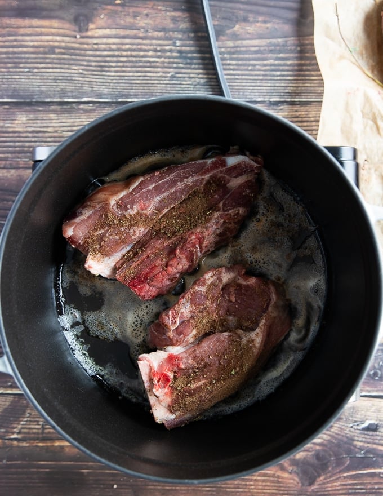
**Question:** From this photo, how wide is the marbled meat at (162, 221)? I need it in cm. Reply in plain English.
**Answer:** That'd be about 8.6 centimeters.

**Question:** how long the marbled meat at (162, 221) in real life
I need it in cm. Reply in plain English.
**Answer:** It's 16.0 centimeters long.

